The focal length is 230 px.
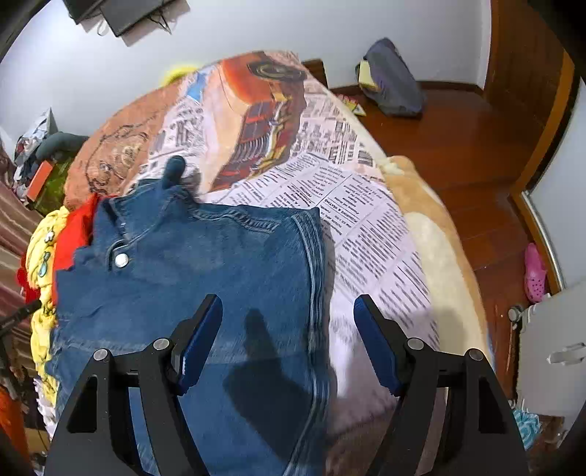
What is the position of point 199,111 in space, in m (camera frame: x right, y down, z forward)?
(-0.171, -0.256, 0.368)

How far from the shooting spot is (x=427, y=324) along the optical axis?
0.442 feet

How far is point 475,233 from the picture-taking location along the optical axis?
2.054 feet

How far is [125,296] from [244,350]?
0.17 meters

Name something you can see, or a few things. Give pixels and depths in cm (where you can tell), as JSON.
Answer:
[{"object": "bedspread", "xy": [329, 190], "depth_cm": 21.9}, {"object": "pink shoe", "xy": [534, 273]}, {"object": "white cabinet", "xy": [556, 347]}, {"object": "dark bag", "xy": [396, 80], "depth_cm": 85.0}]

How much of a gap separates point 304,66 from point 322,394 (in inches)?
26.25

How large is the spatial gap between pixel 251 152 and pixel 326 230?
0.20 metres

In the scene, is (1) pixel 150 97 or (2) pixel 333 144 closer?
(2) pixel 333 144

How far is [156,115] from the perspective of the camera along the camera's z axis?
44.9cm

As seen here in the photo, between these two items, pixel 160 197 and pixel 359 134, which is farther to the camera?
pixel 359 134

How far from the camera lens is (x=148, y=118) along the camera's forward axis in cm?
45.6

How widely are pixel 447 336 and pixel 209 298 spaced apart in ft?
0.56

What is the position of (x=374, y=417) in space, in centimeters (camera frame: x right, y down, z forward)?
(5.8, 11.5, 10.5)

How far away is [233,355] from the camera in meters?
0.14

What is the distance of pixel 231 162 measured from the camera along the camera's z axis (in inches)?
12.28

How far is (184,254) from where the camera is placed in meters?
0.21

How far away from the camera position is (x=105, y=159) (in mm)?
421

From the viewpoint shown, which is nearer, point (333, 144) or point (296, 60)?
point (333, 144)
